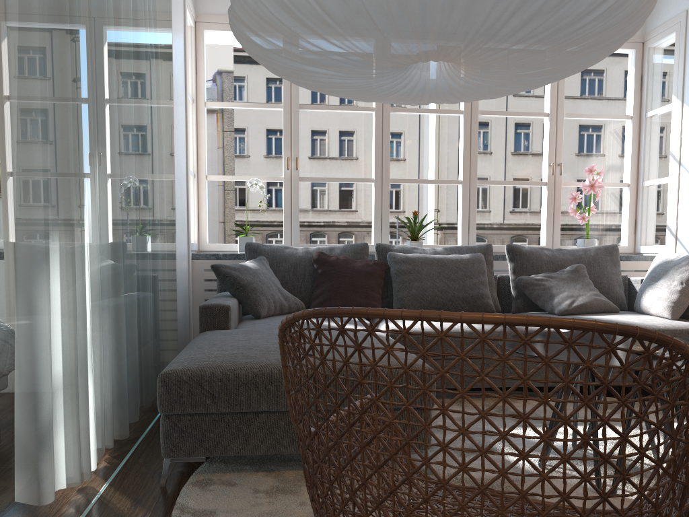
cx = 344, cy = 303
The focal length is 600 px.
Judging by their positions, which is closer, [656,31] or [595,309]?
[595,309]

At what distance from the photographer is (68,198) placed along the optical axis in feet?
5.58

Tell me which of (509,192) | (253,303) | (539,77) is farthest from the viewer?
(509,192)

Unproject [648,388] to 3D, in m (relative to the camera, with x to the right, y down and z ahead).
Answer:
(0.40, 0.11, 0.78)

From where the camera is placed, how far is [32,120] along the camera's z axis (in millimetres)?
1452

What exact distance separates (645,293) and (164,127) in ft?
9.82

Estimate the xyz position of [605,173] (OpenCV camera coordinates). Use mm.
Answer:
(21560, -10739, 49202)

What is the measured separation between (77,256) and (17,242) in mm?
410

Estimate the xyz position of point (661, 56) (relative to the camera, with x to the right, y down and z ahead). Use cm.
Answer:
(1449, -1130, 2723)

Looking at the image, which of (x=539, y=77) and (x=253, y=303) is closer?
(x=539, y=77)

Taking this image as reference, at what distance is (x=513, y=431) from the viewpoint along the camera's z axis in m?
2.67

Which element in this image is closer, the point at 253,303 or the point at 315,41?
the point at 315,41

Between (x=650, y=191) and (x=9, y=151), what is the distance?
31.2m

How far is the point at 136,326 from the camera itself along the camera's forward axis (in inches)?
98.8

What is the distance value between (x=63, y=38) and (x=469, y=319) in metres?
1.49

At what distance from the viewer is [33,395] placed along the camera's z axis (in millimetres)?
1448

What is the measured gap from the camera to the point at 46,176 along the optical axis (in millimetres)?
1539

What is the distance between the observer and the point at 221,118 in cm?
5913

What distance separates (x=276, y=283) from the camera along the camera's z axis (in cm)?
363

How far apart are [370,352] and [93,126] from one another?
1.23 meters

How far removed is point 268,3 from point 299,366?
4.21 feet

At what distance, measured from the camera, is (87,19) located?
188 cm

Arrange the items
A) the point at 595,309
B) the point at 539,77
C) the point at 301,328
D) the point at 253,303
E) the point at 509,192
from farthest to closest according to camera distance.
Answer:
the point at 509,192, the point at 595,309, the point at 253,303, the point at 539,77, the point at 301,328
